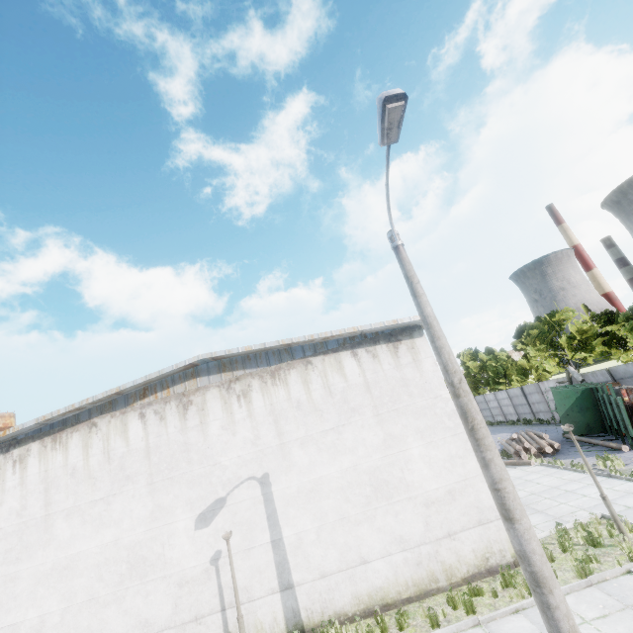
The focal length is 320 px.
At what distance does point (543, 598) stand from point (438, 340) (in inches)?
166

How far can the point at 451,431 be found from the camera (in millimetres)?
10828

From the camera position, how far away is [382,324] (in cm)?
1156

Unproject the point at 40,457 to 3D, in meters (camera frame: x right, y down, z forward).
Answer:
(-9.66, 4.92, 11.05)

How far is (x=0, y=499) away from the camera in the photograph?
10.7m

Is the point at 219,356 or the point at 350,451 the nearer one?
the point at 350,451

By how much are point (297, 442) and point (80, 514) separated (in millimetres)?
7441

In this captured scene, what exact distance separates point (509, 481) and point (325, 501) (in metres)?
6.58

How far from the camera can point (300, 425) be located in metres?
11.1

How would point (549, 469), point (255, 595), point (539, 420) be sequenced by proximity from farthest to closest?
point (539, 420) > point (549, 469) > point (255, 595)

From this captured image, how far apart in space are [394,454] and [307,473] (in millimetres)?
2988

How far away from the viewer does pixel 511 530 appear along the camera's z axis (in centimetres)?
518

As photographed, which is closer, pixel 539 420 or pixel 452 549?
pixel 452 549

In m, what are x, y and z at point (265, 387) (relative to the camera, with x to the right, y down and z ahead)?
(-1.86, 2.59, 11.57)

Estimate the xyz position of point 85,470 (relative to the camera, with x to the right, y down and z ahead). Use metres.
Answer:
(-7.92, 5.28, 10.86)

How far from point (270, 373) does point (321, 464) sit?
3.60 m

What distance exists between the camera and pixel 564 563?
905 centimetres

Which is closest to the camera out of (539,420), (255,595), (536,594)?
(536,594)

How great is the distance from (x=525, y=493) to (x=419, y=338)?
33.2 ft

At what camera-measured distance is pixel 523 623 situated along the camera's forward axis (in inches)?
287

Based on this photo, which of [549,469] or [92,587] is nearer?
[92,587]

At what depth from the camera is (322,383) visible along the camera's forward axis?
11539 mm

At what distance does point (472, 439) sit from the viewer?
224 inches
